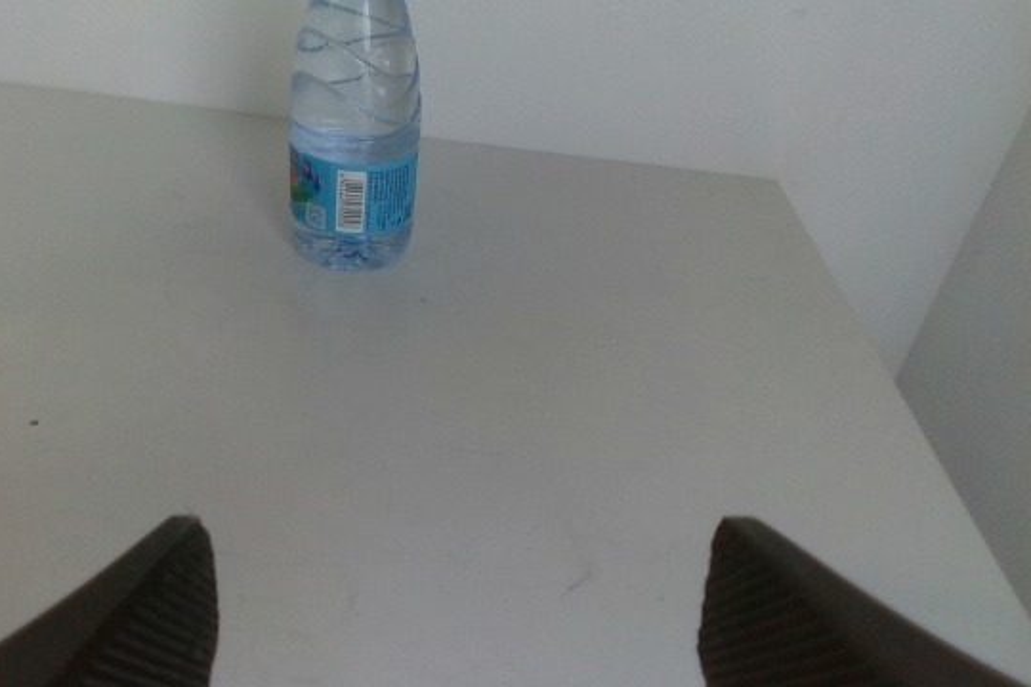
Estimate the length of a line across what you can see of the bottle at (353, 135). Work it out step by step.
Actual size ~ 6.2 cm
Edges: (291, 135), (419, 135)
Apparent size = 419 - 291 = 128 px
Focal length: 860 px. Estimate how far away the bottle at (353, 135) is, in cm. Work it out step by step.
Depth = focal length * actual size / apparent size = 860 * 6.2 / 128 = 41.7 cm
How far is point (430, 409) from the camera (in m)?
0.364
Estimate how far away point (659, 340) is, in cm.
42.4
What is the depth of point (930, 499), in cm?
34.2
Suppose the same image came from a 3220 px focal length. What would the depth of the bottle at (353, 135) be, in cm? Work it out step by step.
Depth = focal length * actual size / apparent size = 3220 * 6.2 / 128 = 156.0 cm
